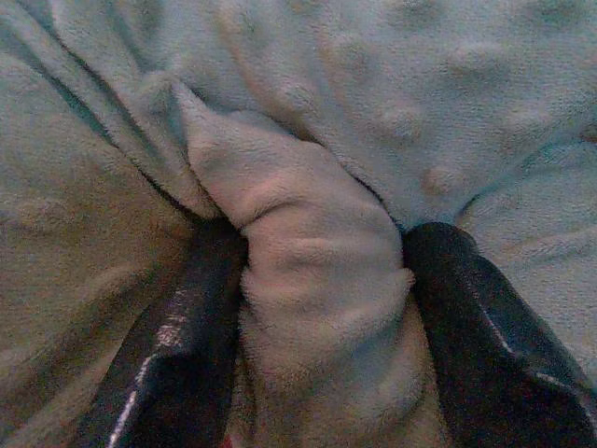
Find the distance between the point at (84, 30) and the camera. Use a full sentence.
Relative to the camera, the point at (84, 30) sits at a depth of 7.6 centimeters.

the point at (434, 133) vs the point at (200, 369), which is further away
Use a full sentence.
Ranking the point at (434, 133) and the point at (200, 369) by depth, the farther comes out as the point at (434, 133).

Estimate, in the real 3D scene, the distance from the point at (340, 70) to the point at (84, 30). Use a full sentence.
The 3D distance between the point at (340, 70) and the point at (84, 30) comes to 5.3 centimeters.

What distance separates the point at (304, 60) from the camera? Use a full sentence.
The range from the camera to the point at (304, 60) is 8.3 centimeters.

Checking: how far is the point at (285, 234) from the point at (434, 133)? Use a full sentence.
A straight line from the point at (285, 234) to the point at (434, 133) would be 4.1 centimeters long.

